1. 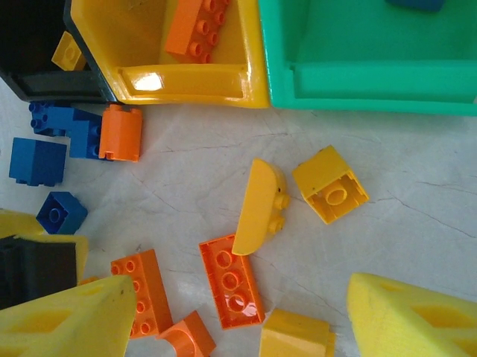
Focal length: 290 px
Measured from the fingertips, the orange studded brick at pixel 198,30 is 181 millimetres away.
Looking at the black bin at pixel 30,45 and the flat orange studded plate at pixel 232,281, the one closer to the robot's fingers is the flat orange studded plate.
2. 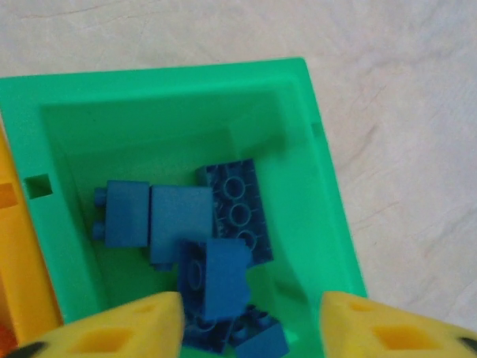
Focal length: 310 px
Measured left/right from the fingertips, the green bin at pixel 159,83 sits 34 millimetres to the left.
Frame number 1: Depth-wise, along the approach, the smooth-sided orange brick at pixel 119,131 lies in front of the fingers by 156 millimetres.
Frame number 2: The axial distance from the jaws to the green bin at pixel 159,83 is 53 millimetres.
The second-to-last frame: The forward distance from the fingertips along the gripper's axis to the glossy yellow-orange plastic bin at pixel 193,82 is 132 millimetres.
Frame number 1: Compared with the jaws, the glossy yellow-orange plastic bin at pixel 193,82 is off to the left.
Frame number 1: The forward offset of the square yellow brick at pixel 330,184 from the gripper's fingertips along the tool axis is 90 millimetres.
